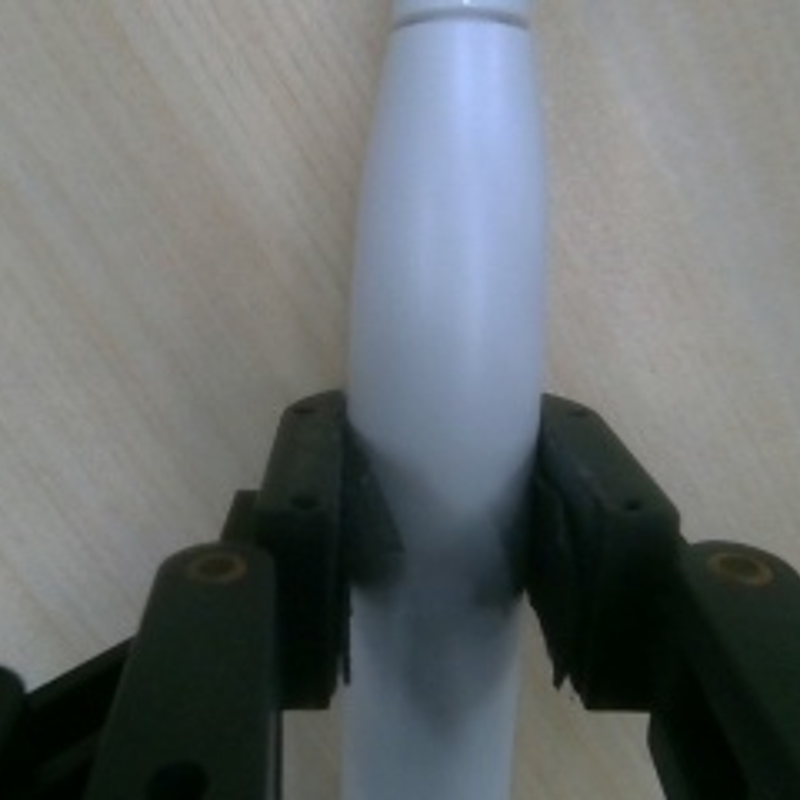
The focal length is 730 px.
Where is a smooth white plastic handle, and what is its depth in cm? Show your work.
Position in the image: (451, 221)
Endpoints: (351, 397), (538, 402)
Size in the image = √((538 − 351)² + (402 − 397)²) = 187 px
Actual size ≈ 2.2 cm
Depth = focal length × actual size ÷ size in the image = 730 × 2.2 ÷ 187 = 8.6 cm
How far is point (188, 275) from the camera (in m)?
0.109
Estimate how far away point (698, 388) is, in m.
0.116
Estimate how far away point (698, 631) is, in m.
0.064
